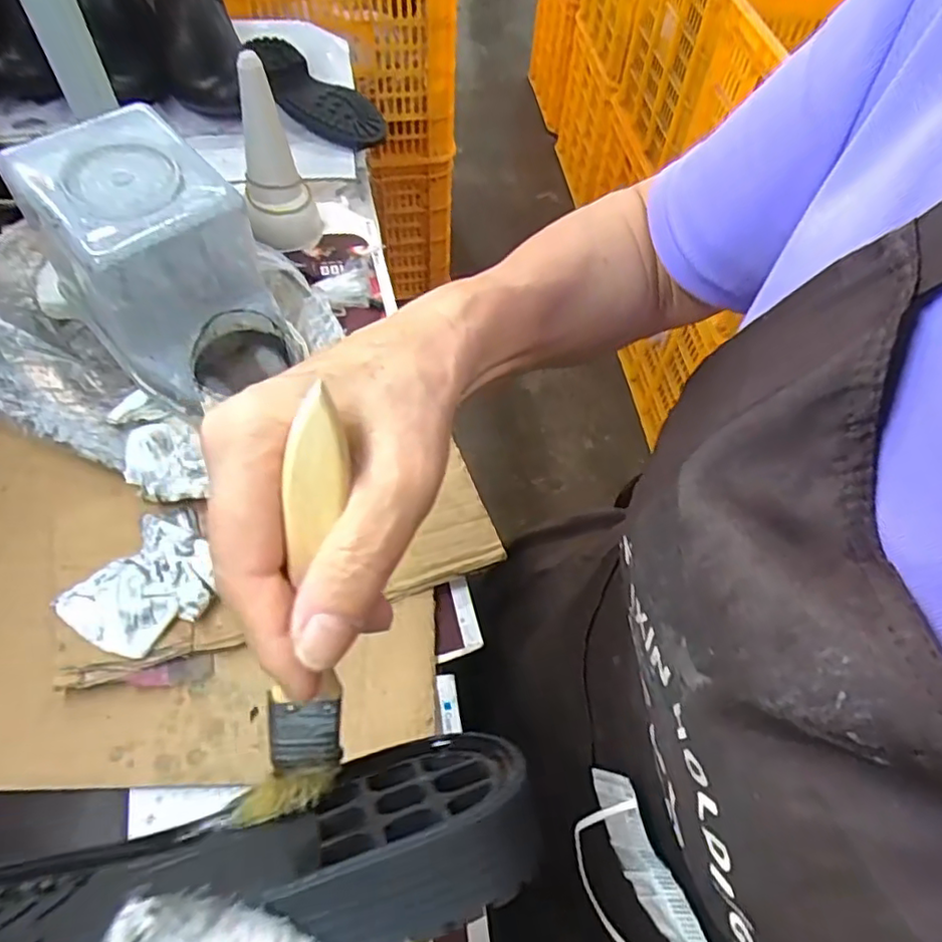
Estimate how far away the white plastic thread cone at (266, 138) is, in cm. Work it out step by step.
Opposite edges: (238, 59), (311, 250)
Real size ≈ 16.6 cm
Size in the image = √((311 - 238)² + (250 - 59)²) = 204 px
Focal length ≈ 630 px
Depth = focal length · real size / size in the image = 630 · 16.6 / 204 = 51.3 cm
